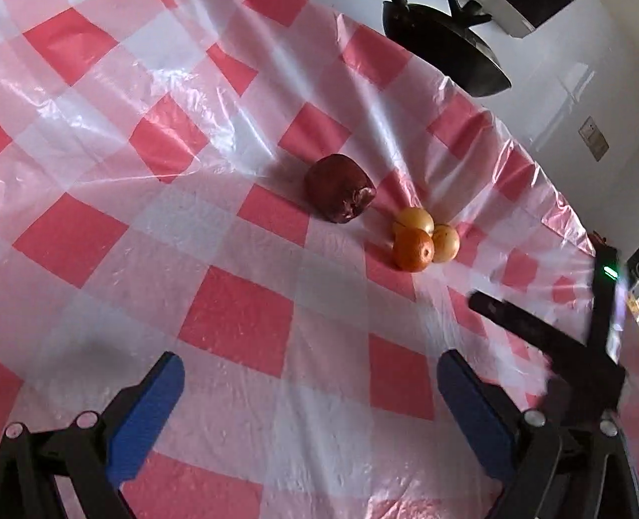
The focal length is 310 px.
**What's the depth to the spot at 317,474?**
Roughly 11.8 cm.

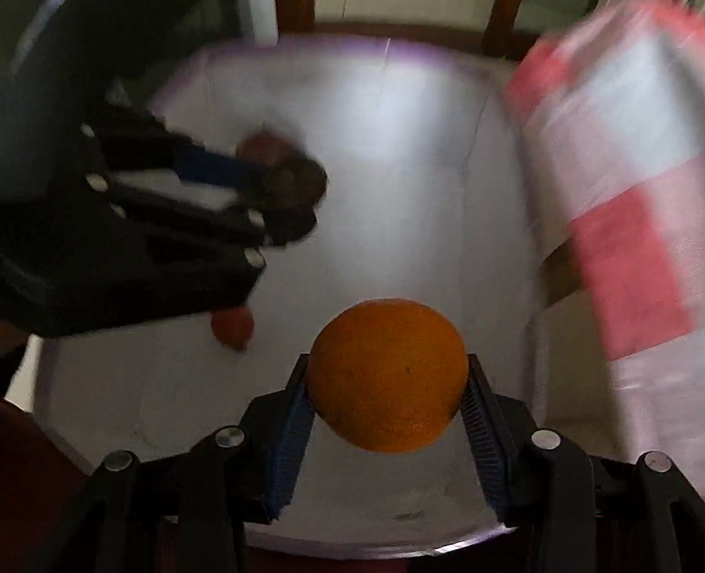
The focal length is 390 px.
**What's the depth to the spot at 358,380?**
Roughly 9.4 cm.

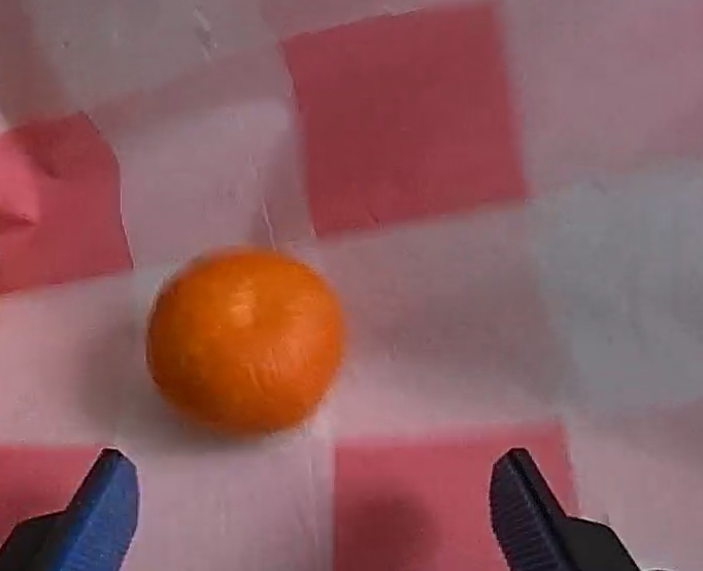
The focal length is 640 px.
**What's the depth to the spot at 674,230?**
Roughly 13.6 cm.

